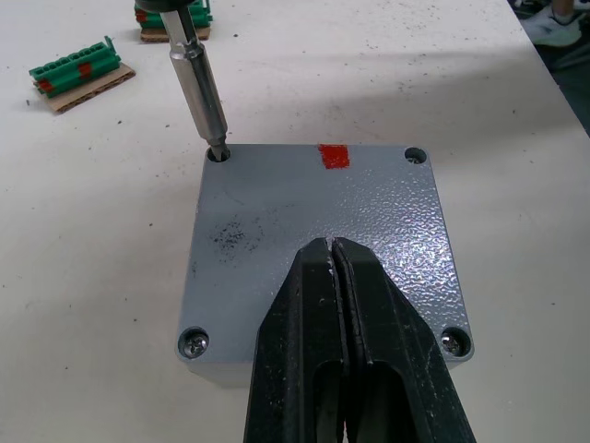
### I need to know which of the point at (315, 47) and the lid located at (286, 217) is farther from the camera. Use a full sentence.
Comparing how far the point at (315, 47) and the lid located at (286, 217) are from the camera, the farther is the point at (315, 47).

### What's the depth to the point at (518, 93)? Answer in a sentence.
The distance from the camera to the point at (518, 93) comes out to 21.7 cm.

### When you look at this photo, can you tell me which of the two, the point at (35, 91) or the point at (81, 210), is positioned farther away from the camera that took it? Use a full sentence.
Of the point at (35, 91) and the point at (81, 210), the camera is farther from the point at (35, 91).

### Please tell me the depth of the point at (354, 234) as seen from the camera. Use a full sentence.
In this image, the depth of the point at (354, 234) is roughly 10.6 cm.

